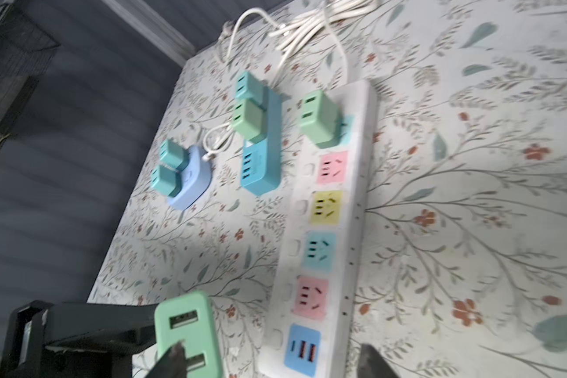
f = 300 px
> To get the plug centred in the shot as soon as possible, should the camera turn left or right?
Left
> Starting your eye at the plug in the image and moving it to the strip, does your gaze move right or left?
Right
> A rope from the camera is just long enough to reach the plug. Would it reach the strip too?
No
